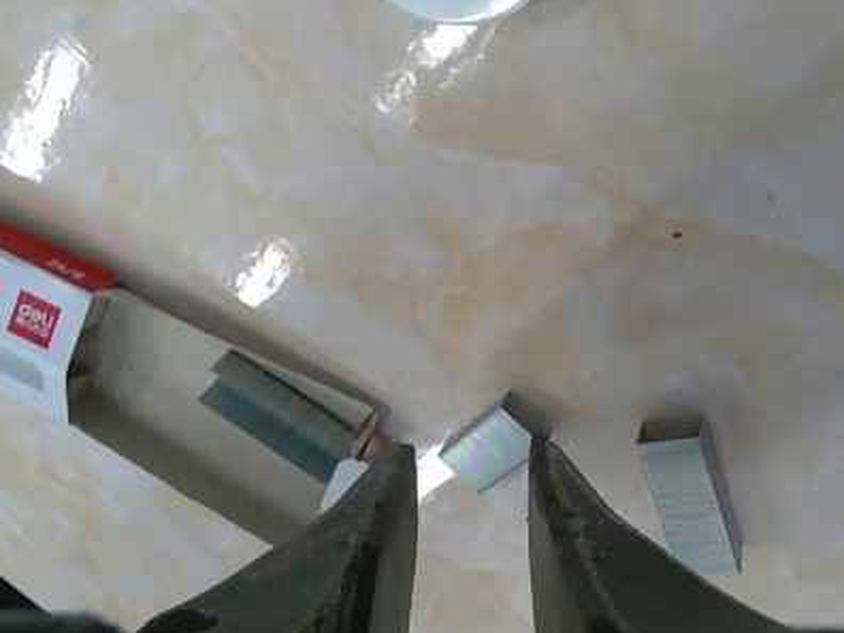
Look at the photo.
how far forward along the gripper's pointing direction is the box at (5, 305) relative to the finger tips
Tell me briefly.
Approximately 1.6 inches.
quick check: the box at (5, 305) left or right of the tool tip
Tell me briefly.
My answer: left.
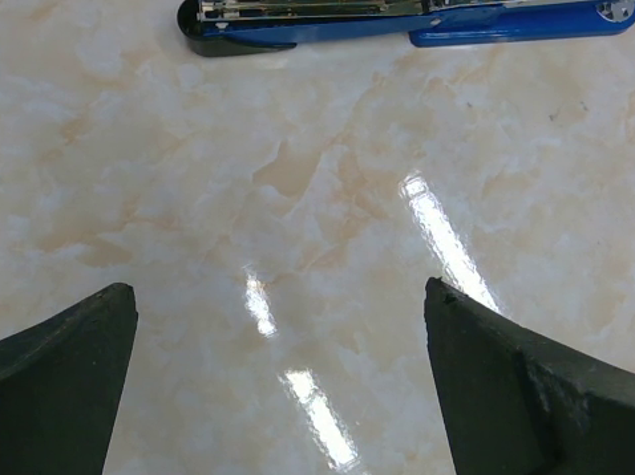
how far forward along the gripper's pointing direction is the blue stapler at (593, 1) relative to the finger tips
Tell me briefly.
Approximately 8.9 inches.
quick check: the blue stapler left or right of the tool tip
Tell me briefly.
My answer: right.
